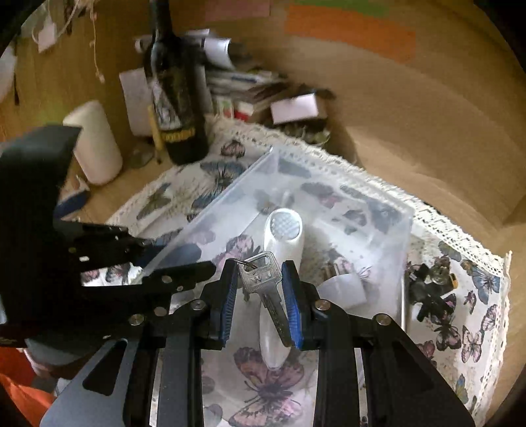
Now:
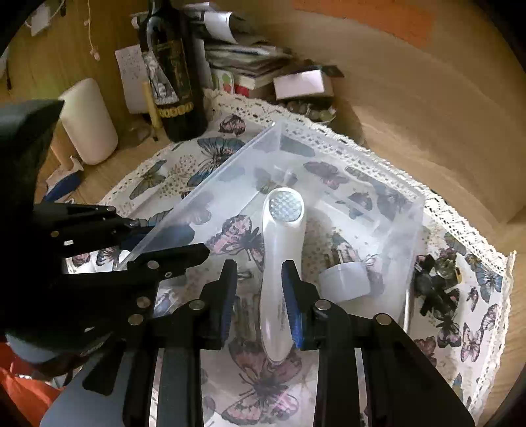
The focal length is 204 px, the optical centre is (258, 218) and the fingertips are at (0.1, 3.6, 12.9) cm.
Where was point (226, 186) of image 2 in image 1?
[229, 208]
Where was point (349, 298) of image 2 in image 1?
[346, 307]
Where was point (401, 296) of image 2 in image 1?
[396, 304]
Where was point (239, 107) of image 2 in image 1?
[239, 132]
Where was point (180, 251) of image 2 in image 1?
[189, 267]
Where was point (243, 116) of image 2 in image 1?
[242, 141]
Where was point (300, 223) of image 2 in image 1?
[299, 240]
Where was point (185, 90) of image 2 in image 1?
[188, 116]
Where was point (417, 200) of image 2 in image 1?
[407, 213]
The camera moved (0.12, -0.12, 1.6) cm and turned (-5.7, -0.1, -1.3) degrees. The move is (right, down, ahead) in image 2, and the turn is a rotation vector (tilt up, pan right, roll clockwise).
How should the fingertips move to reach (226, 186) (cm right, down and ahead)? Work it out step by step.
Match in image 1: (229, 208)
Lens distortion: small
Without the rotation = (229, 208) rotated by (5.7, 0.1, 1.3) degrees = (230, 187)
Disparity in x = 230 - 226 = 4 px, too small to triangulate
Depth by eye ≈ 16.3 cm
Right of the camera = (x - centre x) × depth / focal length = (226 - 258) × 16.3 / 204 = -2.6 cm
Down from the camera = (y - centre y) × depth / focal length = (186 - 218) × 16.3 / 204 = -2.6 cm
From the fingertips = (right, down, depth) - fingertips = (-2.6, -2.6, 16.3) - (0.1, 3.6, 12.9) = (-2.7, -6.2, 3.4) cm
Between the fingers? no
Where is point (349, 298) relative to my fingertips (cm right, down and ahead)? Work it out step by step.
Match in image 1: (346, 307)
Lens distortion: too large to triangulate
Depth by eye ≈ 13.2 cm
Right of the camera ≈ 6.8 cm
Down from the camera ≈ 6.0 cm
From the fingertips = (right, down, depth) - fingertips = (6.8, 6.0, 13.2) - (0.1, 3.6, 12.9) = (6.7, 2.4, 0.3) cm
Between the fingers? no
